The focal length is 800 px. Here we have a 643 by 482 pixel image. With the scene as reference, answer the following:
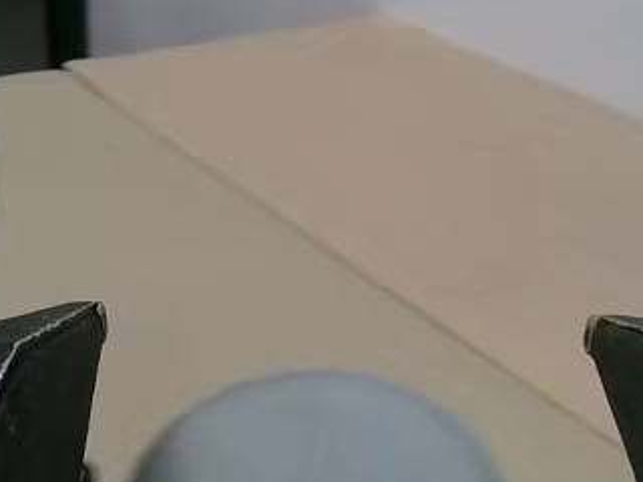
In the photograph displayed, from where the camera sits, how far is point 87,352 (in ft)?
0.319

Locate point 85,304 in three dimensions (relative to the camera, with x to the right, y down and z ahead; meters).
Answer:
(-0.031, 0.008, 0.102)

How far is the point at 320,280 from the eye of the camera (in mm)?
441

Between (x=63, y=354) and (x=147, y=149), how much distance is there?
1.599ft

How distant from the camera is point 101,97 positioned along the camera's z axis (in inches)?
24.92

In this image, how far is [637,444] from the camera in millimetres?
92

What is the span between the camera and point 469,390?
1.235 feet

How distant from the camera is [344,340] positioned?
1.307 feet

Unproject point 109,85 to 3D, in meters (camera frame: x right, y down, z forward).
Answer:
(-0.177, -0.130, 0.656)

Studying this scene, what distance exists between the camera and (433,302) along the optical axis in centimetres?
43.6

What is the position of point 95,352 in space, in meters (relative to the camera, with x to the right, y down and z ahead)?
(-0.029, 0.014, 0.101)

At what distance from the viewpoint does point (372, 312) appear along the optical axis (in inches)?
16.64

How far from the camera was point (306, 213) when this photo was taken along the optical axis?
19.78 inches
